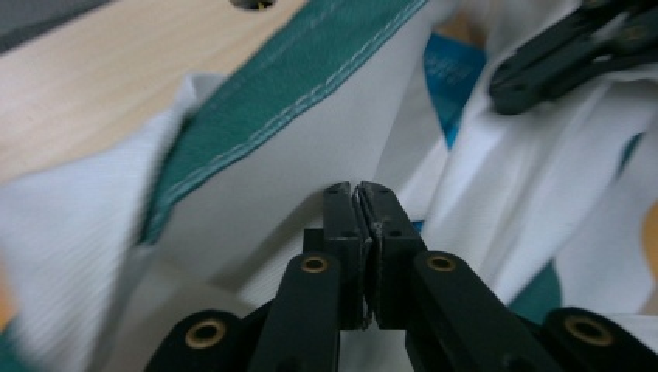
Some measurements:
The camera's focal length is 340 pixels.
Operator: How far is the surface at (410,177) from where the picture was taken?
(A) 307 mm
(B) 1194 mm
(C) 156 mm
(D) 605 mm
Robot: C
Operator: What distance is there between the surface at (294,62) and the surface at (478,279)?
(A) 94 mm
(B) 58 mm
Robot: A
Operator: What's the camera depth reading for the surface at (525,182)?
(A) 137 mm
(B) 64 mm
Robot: A
